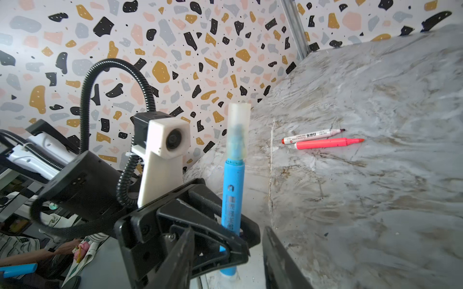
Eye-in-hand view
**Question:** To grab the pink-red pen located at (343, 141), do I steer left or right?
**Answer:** Right.

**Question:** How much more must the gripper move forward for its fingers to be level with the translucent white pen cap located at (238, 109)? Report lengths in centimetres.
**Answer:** 3.9cm.

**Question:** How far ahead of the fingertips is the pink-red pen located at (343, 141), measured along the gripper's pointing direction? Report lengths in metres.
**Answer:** 0.212m.

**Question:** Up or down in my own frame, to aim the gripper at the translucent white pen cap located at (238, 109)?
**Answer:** Up.

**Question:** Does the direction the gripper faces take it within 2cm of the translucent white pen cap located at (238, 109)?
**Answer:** Nope.

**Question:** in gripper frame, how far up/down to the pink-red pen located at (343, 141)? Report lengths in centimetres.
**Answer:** Down 4.9cm.

